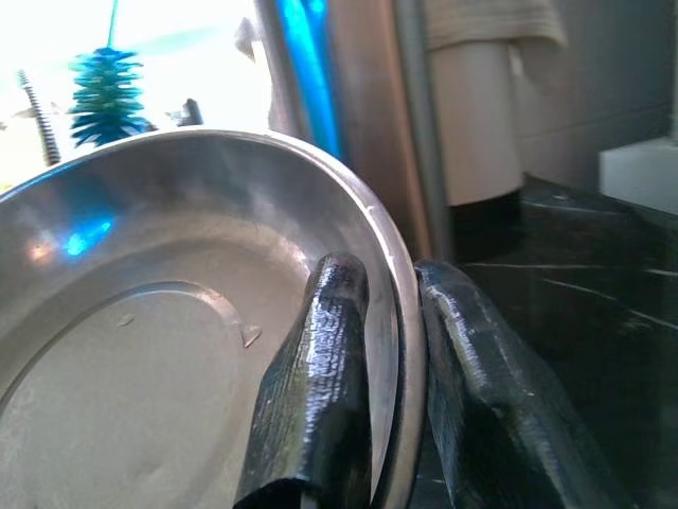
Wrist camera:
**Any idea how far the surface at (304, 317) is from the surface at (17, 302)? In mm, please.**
158mm

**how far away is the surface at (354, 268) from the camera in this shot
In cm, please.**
8.9cm

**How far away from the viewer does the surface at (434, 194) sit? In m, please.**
0.285m

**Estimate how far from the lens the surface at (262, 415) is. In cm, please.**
6.0cm

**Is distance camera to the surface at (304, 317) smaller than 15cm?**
yes

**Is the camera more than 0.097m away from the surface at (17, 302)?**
yes

